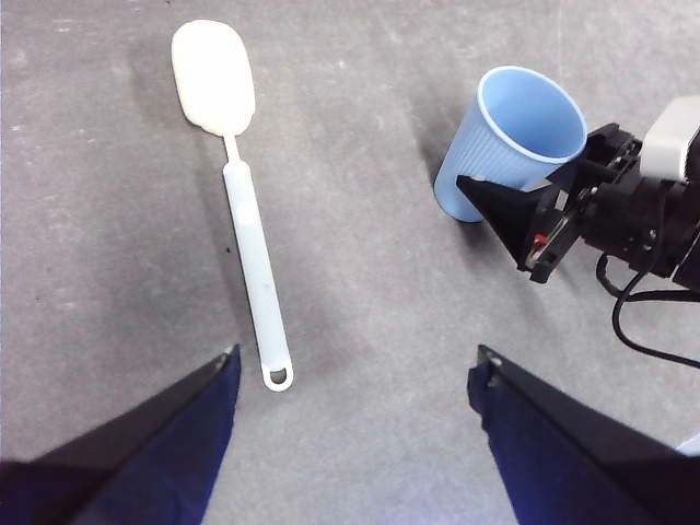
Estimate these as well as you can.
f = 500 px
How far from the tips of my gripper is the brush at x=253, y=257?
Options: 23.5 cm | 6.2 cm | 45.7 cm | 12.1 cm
23.5 cm
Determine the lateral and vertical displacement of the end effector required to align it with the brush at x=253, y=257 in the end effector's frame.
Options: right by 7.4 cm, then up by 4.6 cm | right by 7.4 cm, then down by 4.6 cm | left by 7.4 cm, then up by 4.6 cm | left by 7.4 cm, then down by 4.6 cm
left by 7.4 cm, then down by 4.6 cm
